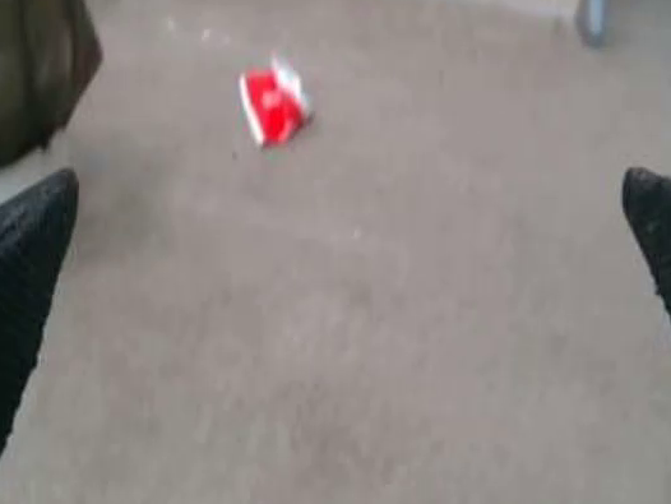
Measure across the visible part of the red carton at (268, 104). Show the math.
True size ~ 9.7 cm
Edge pixels: (245, 115), (303, 90)
Size in the image = sqrt((303 - 245)**2 + (115 - 90)**2) = 63 px
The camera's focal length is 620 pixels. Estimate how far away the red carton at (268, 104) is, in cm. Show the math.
Depth = focal length * true size / size in the image = 620 * 9.7 / 63 = 95.5 cm
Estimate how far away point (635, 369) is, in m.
0.636
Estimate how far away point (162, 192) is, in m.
0.810
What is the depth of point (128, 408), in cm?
55.3
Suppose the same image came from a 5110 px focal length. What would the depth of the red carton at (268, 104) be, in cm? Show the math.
Depth = focal length * true size / size in the image = 5110 * 9.7 / 63 = 786.8 cm
